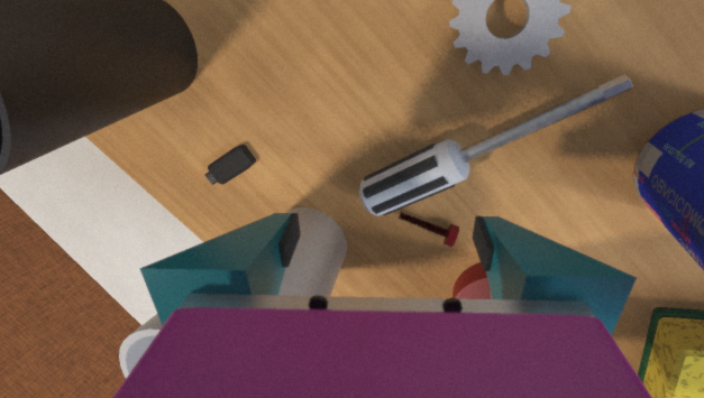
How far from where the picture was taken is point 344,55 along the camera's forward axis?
0.166 m

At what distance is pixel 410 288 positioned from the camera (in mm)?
223

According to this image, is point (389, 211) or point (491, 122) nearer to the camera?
point (491, 122)

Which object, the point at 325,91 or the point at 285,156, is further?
the point at 285,156

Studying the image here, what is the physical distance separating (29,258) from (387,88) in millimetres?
543

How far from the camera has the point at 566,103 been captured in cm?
13.3

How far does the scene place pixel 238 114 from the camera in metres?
0.202

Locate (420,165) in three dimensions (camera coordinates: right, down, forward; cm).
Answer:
(3.2, -1.6, 15.9)

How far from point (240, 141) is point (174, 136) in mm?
47

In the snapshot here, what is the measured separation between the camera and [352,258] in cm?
22.6

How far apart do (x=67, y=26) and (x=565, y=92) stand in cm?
19.5

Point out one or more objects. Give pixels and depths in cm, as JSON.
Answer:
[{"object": "screwdriver", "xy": [453, 160], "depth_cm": 15.2}, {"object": "cup", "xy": [29, 58], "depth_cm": 11.5}, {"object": "plug", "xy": [230, 165], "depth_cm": 21.3}, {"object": "bolt", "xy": [448, 232], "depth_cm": 18.6}, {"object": "gear", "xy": [537, 12], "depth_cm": 12.4}]

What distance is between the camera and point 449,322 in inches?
3.15

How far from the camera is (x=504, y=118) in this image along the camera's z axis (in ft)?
0.511

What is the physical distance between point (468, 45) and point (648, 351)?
194 millimetres

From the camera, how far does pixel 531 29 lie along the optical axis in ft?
0.417

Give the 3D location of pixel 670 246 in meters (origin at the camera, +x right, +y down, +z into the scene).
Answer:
(0.157, 0.023, 0.159)
